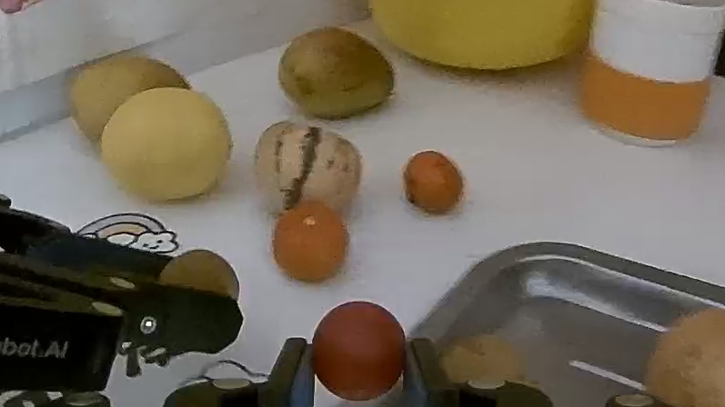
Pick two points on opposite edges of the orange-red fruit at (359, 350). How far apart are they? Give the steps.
True size ≈ 2.1 cm
Opposite edges: (359, 301), (359, 401)
Size in the image = 401 - 301 = 100 px
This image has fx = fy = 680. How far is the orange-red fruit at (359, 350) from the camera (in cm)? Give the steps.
Distance = focal length * true size / size in the image = 680 * 2.1 / 100 = 14.3 cm
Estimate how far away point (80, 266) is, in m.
0.200
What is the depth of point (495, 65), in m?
0.431
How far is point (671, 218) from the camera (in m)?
0.320
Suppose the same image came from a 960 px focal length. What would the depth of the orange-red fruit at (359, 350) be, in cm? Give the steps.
Distance = focal length * true size / size in the image = 960 * 2.1 / 100 = 20.2 cm
